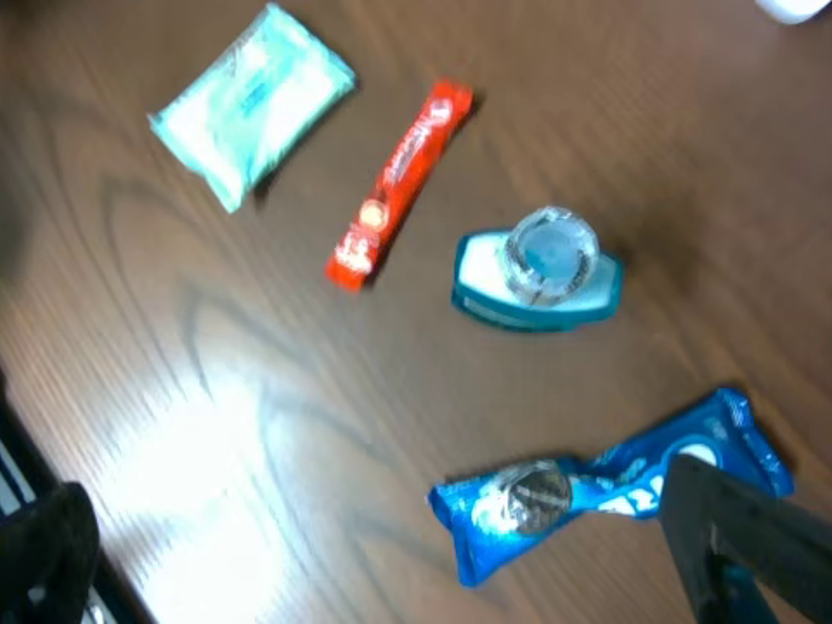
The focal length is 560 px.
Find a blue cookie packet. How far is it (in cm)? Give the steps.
Pixel: (501, 508)
Edge pixels: (455, 543), (763, 438)
Apparent size = √((763 - 455)² + (543 - 438)²) = 325 px
True size ≈ 18.5 cm
Distance from the camera = focal length · true size / apparent size = 560 · 18.5 / 325 = 31.9 cm
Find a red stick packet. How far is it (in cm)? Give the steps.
Pixel: (352, 266)
Edge pixels: (339, 285), (460, 85)
Apparent size = √((460 - 339)² + (285 - 85)²) = 234 px
True size ≈ 15.6 cm
Distance from the camera = focal length · true size / apparent size = 560 · 15.6 / 234 = 37.3 cm
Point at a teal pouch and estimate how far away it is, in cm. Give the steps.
Pixel: (252, 104)
Edge pixels: (189, 167), (317, 39)
Apparent size = √((317 - 189)² + (167 - 39)²) = 181 px
True size ≈ 12.5 cm
Distance from the camera = focal length · true size / apparent size = 560 · 12.5 / 181 = 38.7 cm
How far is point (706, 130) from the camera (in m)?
0.352
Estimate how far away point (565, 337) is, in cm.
35.4
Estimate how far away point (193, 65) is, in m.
0.423
